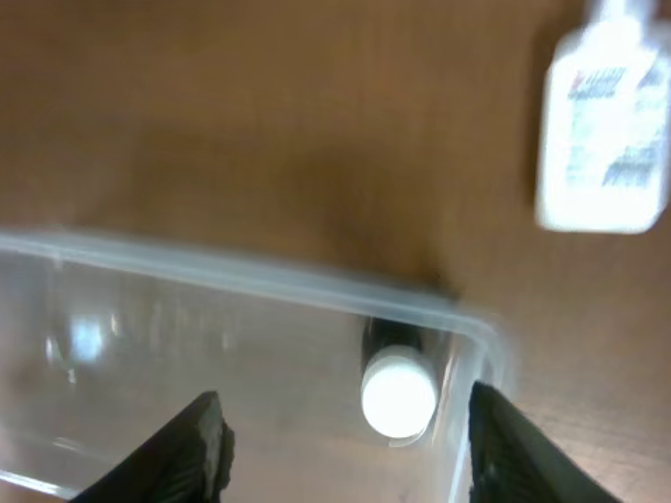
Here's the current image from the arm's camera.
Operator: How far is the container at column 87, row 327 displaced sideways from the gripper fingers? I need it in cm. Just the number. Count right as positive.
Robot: -17.8
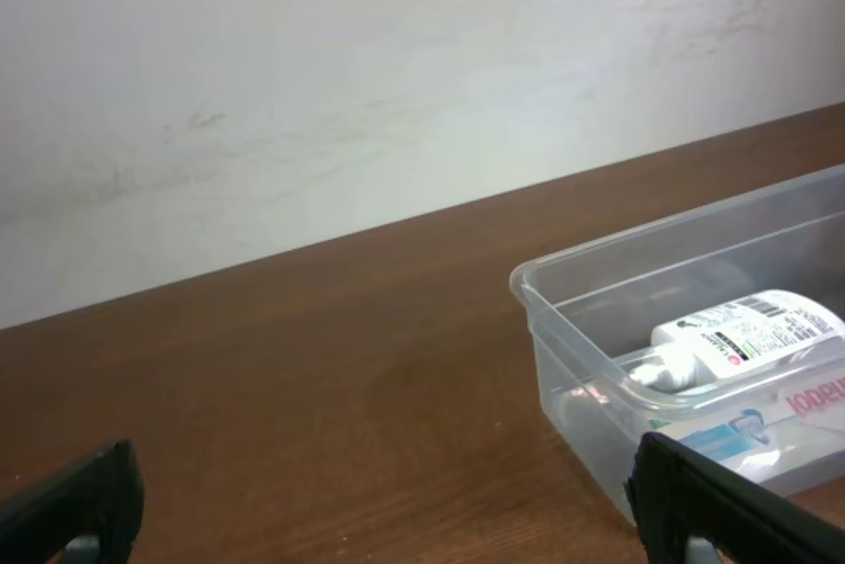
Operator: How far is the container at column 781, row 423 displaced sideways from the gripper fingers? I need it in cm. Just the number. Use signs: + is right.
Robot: +18.7
